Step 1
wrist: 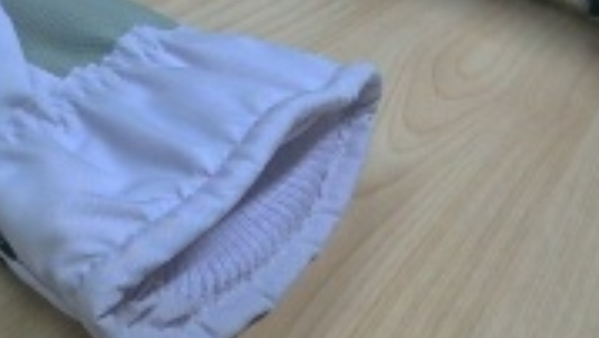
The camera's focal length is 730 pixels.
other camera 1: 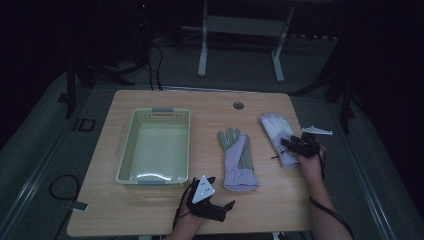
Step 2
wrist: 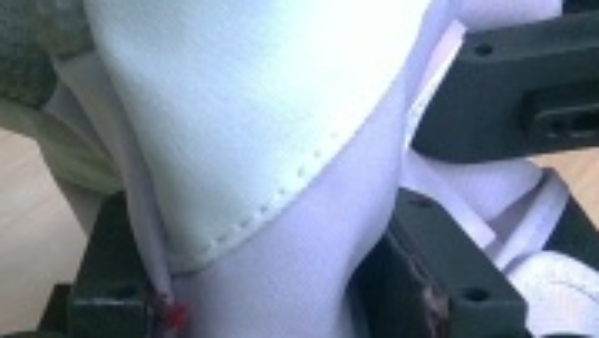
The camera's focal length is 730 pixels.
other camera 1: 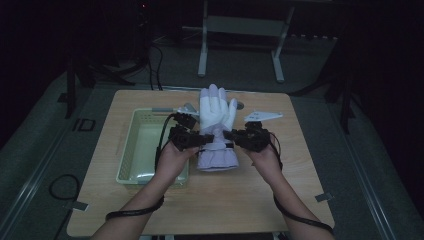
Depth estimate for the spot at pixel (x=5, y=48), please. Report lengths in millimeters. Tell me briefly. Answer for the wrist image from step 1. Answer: 169 millimetres, roughly.
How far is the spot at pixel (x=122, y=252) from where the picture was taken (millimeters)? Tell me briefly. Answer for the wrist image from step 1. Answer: Approximately 124 millimetres.
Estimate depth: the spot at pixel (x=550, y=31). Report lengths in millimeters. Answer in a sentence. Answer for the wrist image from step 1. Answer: The spot at pixel (x=550, y=31) sits about 337 millimetres away.
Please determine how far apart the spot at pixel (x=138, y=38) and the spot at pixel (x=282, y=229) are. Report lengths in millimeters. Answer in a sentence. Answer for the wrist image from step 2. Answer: I'd say 24 millimetres.
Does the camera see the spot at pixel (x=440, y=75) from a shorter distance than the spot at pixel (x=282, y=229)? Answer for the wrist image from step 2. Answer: no
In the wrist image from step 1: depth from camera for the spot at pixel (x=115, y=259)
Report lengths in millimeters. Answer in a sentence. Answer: It's about 123 millimetres away.
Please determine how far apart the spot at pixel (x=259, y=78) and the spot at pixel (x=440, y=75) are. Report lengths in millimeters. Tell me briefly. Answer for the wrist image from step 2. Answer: 45 millimetres
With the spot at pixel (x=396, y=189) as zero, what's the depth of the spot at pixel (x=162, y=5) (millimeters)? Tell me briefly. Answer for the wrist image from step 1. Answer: Looks like 66 millimetres.
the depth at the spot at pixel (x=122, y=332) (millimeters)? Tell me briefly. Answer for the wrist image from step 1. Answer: 127 millimetres.
